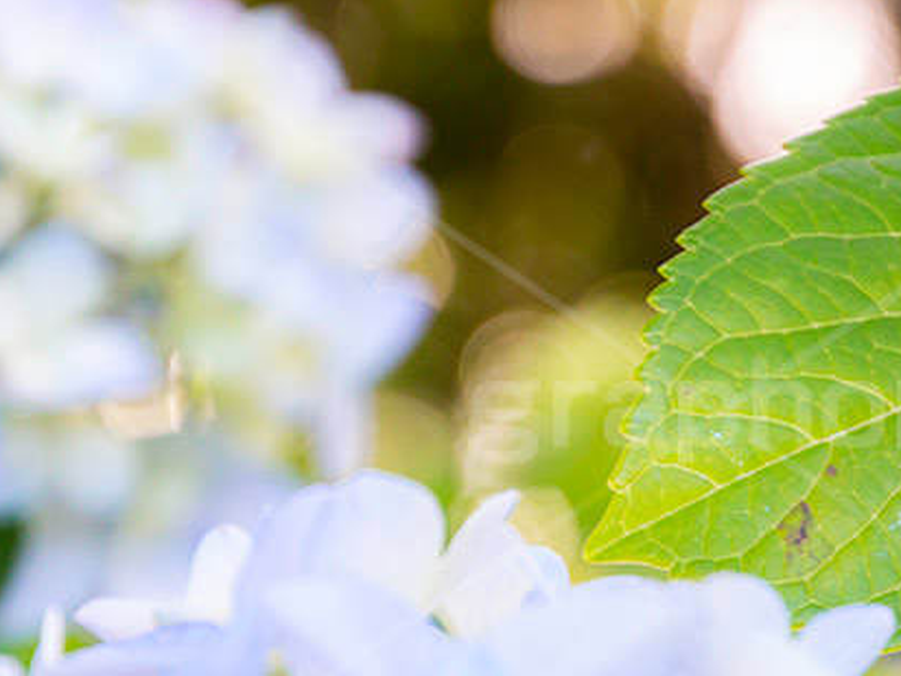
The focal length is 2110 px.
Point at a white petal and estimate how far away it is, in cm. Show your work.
Location: (355, 537)
Opposite edges: (254, 541), (445, 532)
Size in the image = √((445 − 254)² + (541 − 532)²) = 191 px
Actual size ≈ 1.5 cm
Distance = focal length × actual size / size in the image = 2110 × 1.5 / 191 = 16.6 cm
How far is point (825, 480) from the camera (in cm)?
19.6
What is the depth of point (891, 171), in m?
0.205
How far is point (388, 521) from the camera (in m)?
0.166
